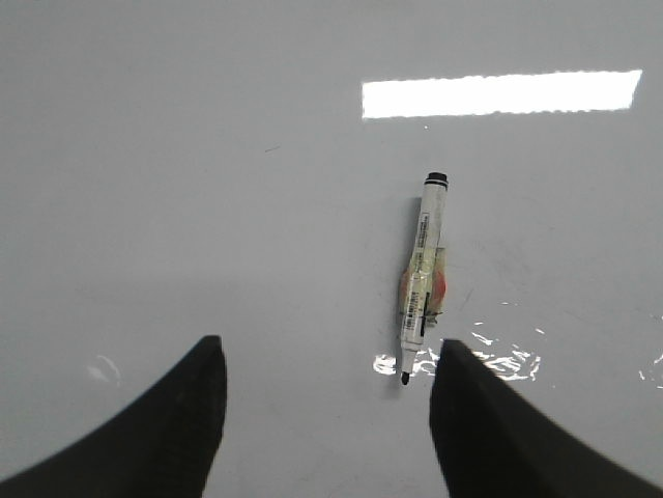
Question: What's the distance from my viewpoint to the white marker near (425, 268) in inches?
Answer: ~12.8 inches

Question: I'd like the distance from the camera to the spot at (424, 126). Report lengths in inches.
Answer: ~14.6 inches

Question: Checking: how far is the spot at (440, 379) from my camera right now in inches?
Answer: ~4.2 inches

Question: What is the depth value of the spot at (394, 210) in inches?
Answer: ~14.1 inches

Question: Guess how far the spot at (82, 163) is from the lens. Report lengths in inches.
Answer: ~14.3 inches

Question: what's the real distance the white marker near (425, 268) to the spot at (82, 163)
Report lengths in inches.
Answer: ~9.8 inches

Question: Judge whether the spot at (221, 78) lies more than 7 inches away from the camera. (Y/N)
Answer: Y

